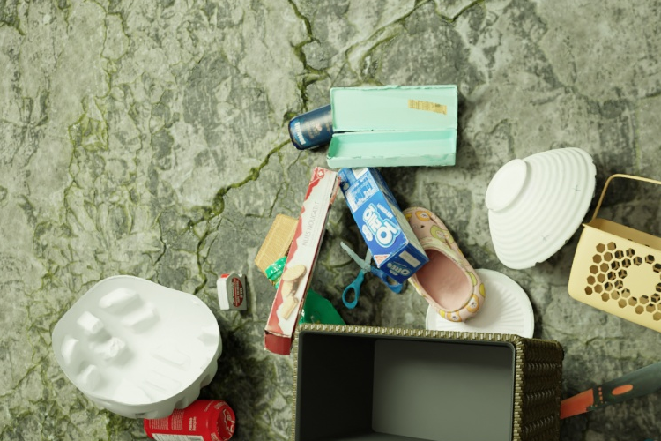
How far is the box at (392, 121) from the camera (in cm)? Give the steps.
Edge pixels: (332, 127), (458, 125)
True size parallel to the image plane ≈ 18.0 cm
Apparent size = √((458 - 332)² + (127 - 125)²) = 126 px
Focal length ≈ 810 px
Depth = focal length · true size / apparent size = 810 · 18.0 / 126 = 115.7 cm
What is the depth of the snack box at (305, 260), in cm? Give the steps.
Edge pixels: (328, 169), (273, 352)
True size parallel to the image plane ≈ 27.3 cm
Apparent size = √((328 - 273)² + (352 - 169)²) = 191 px
Depth = focal length · true size / apparent size = 810 · 27.3 / 191 = 115.8 cm
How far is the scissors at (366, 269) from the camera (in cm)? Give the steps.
Edge pixels: (348, 244), (348, 309)
True size parallel to the image plane ≈ 9.8 cm
Apparent size = 309 - 244 = 65 px
Depth = focal length · true size / apparent size = 810 · 9.8 / 65 = 122.1 cm
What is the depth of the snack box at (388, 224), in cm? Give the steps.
Edge pixels: (346, 168), (406, 280)
True size parallel to the image plane ≈ 18.1 cm
Apparent size = √((406 - 346)² + (280 - 168)²) = 127 px
Depth = focal length · true size / apparent size = 810 · 18.1 / 127 = 115.4 cm
